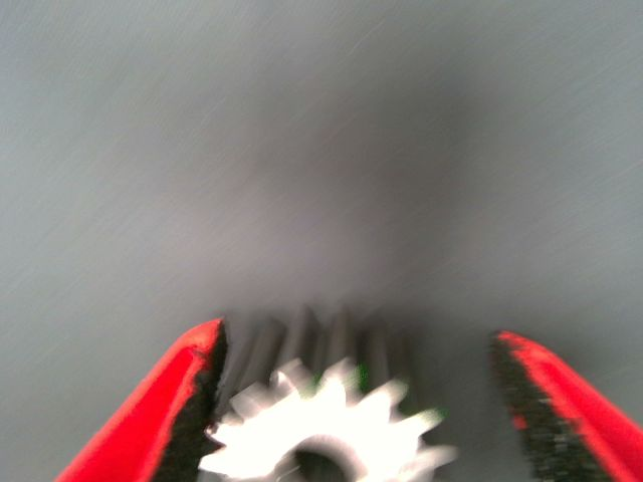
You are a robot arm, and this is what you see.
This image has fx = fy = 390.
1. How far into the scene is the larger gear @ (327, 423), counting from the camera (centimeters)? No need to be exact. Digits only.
7
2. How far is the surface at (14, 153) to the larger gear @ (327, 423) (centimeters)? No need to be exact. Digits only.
10
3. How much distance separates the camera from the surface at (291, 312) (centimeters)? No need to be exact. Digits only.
10
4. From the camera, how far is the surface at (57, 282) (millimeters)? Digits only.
106
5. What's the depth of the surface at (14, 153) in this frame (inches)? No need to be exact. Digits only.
4
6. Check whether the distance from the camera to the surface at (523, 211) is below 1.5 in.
No
